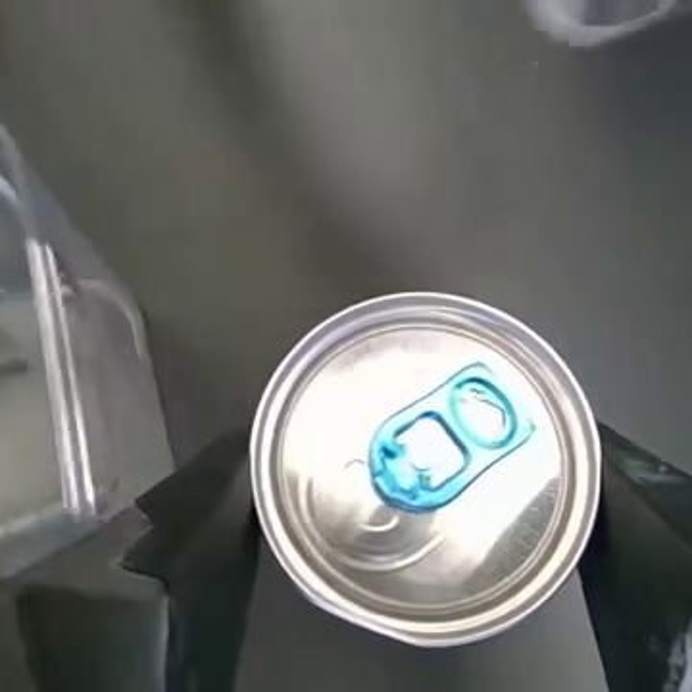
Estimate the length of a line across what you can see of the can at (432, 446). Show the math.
True size ≈ 4.9 cm
Edges: (361, 626), (489, 306)
Apparent size = √((489 − 361)² + (626 − 306)²) = 345 px
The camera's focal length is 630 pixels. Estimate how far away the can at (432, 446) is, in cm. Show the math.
Depth = focal length × true size / apparent size = 630 × 4.9 / 345 = 8.9 cm
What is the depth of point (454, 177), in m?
0.275
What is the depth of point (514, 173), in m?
0.272
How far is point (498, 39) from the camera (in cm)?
29.2
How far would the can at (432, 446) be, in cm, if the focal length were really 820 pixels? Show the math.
Depth = focal length × true size / apparent size = 820 × 4.9 / 345 = 11.6 cm
